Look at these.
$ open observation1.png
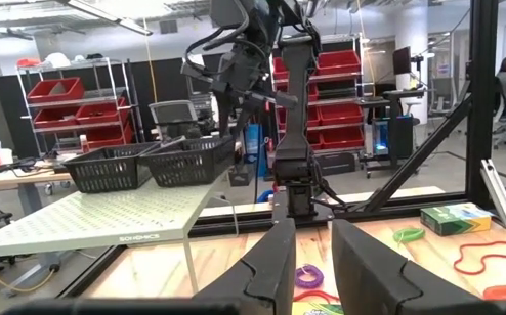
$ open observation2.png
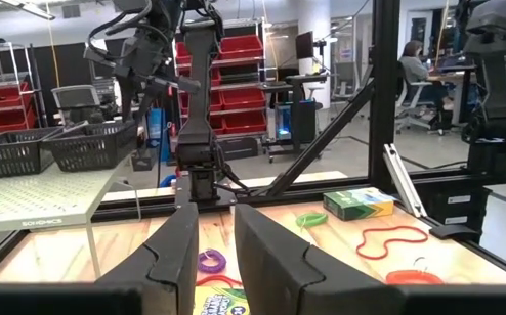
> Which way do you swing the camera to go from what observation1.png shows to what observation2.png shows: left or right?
Right.
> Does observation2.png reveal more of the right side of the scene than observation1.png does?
Yes.
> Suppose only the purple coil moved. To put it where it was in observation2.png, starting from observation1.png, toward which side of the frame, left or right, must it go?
Left.
